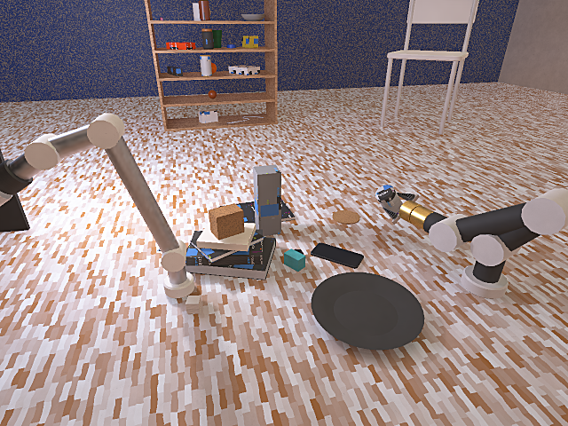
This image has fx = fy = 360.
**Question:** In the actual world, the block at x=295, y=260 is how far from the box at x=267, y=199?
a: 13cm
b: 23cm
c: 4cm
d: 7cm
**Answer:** b

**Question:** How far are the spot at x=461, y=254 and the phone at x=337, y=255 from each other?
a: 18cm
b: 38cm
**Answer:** b

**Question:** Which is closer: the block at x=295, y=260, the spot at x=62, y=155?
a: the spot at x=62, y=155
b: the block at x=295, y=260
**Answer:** a

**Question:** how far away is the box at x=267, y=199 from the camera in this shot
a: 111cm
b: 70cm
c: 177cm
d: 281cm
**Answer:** a

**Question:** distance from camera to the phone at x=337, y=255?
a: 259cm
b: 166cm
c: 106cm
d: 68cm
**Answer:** c

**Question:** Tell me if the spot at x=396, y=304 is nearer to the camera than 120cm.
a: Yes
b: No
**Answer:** a

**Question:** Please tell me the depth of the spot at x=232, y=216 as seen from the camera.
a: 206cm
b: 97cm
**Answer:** b

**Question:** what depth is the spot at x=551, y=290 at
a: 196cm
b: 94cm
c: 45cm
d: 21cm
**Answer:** b

